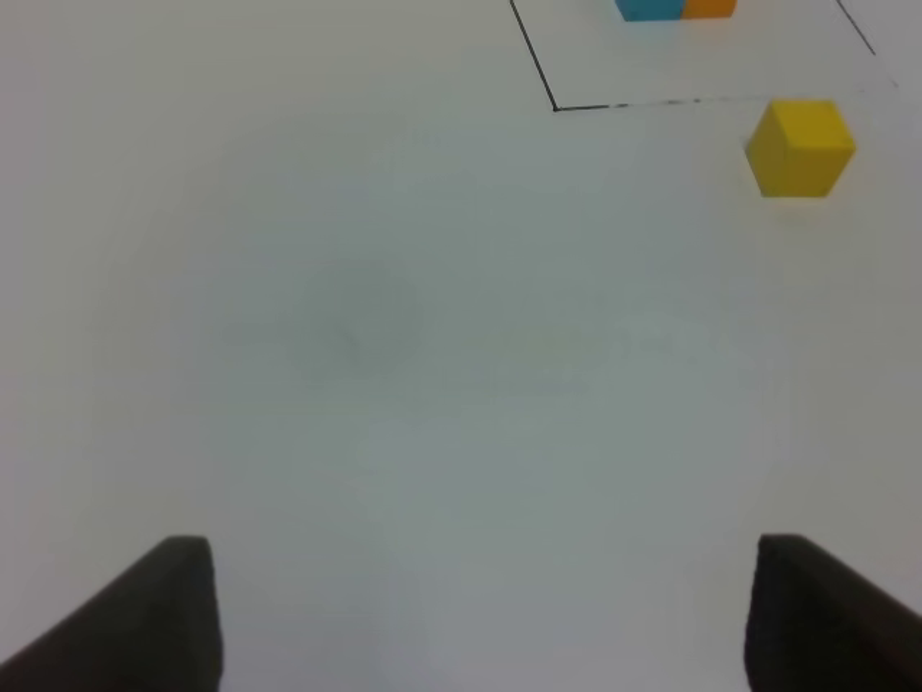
**Which way does the yellow cube at pixel 800,149 travel if it's shoved inward, toward the photo's middle, left or right?**
left

**Which way should the yellow cube at pixel 800,149 slide to get closer to the centre of the photo, right or left?**
left

